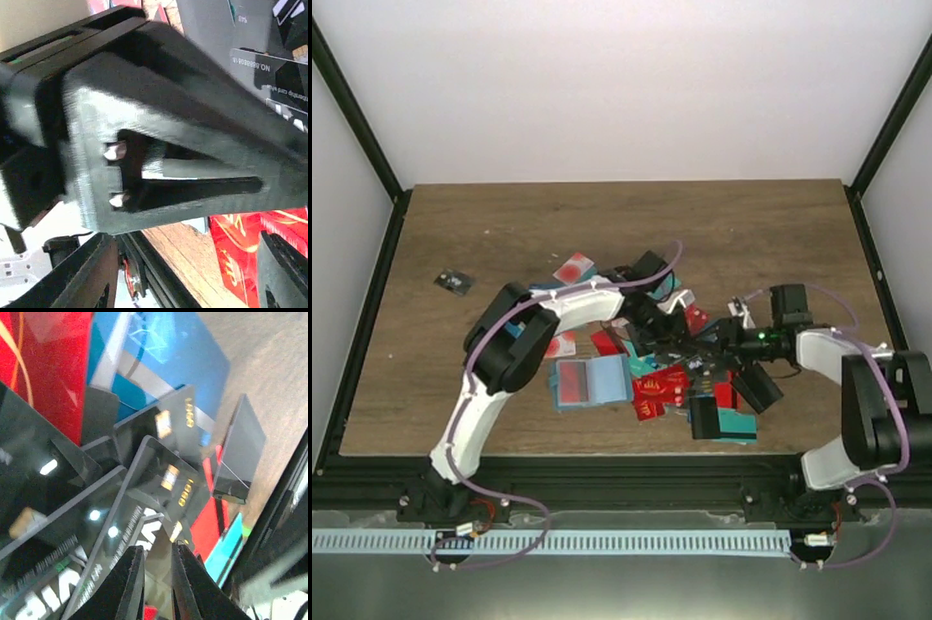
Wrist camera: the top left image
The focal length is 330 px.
TCP vertical move in camera frame for the black rail at 158,285: Down.
gap fingertips the red card at 297,226: 3.0 inches.
tool tip to the black rail at 158,285 along axis: 9.1 inches.
the black rail at 158,285 left-right relation to gripper: Left.
